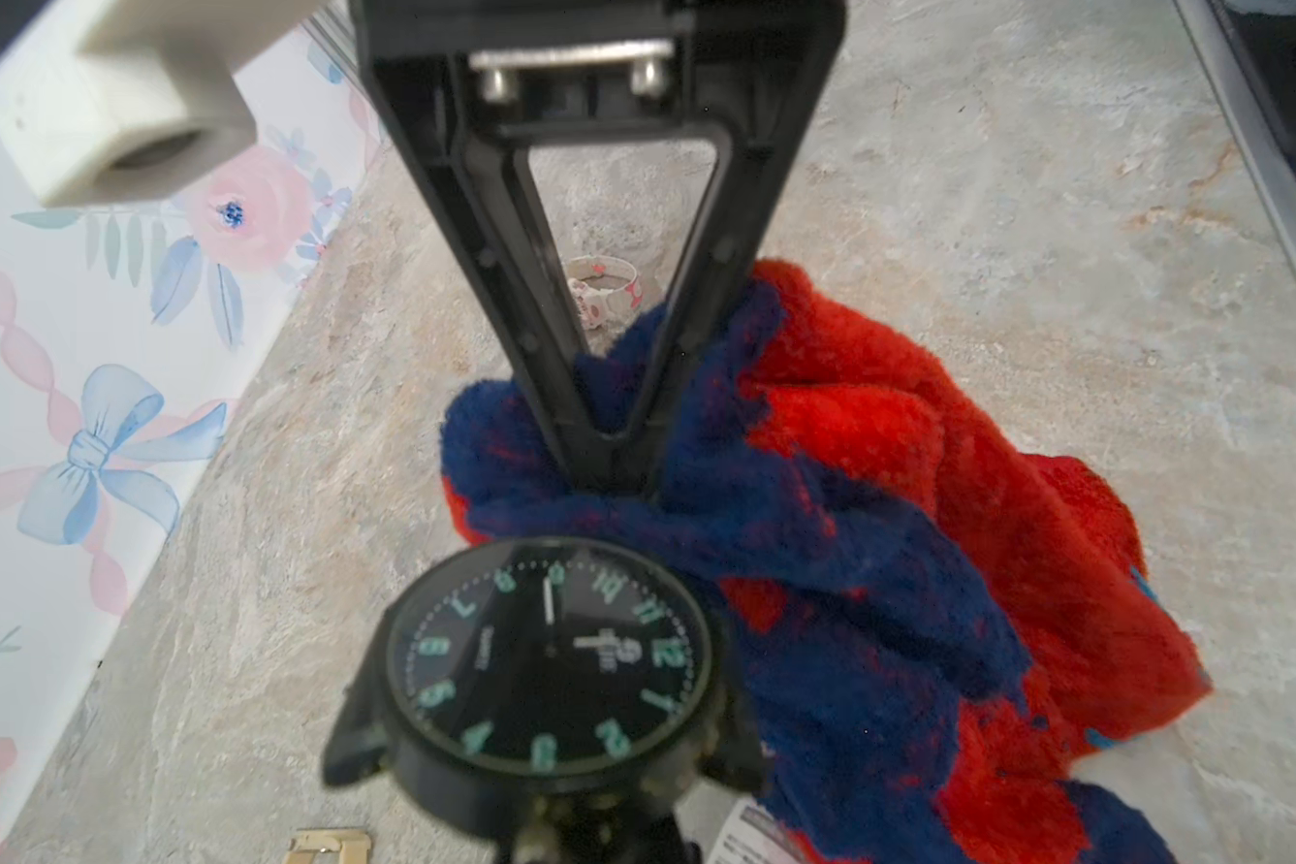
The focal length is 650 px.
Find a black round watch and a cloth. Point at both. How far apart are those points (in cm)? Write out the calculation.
Black round watch: pixel (542, 702), depth ~ 6.5 cm
Cloth: pixel (924, 569), depth ~ 11.1 cm
Difference across the image ~ 6.2 cm
Depth difference = 11.1 - 6.5 = 4.6 cm
Straight-line distance = sqrt(difference across the image**2 + depth difference**2) = sqrt(6.2**2 + 4.6**2) = 7.7 cm
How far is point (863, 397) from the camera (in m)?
0.106
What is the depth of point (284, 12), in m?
0.121
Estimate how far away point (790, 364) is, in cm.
10.7
